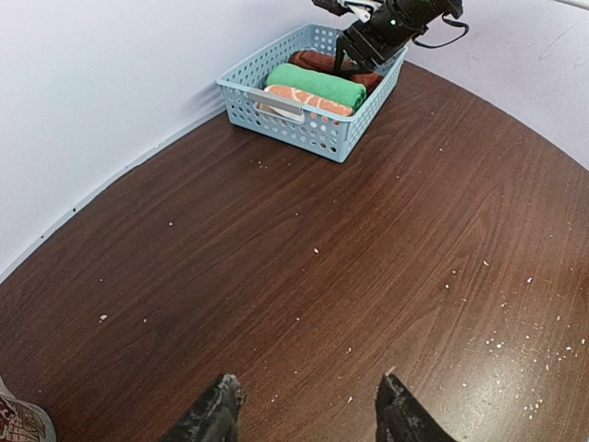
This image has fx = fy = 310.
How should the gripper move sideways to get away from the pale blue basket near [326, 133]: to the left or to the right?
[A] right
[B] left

B

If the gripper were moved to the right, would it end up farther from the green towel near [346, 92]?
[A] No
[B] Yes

A

